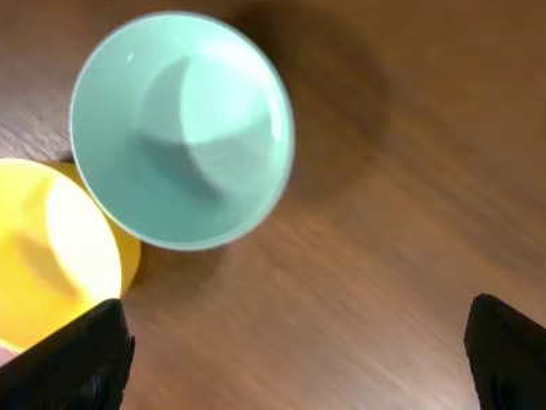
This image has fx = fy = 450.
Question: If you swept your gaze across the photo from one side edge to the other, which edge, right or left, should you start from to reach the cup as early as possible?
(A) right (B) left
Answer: (B)

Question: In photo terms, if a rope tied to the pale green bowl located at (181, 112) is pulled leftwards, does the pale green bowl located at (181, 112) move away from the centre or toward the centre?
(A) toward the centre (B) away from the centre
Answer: (B)

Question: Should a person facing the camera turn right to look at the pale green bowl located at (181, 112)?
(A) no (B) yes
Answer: (B)

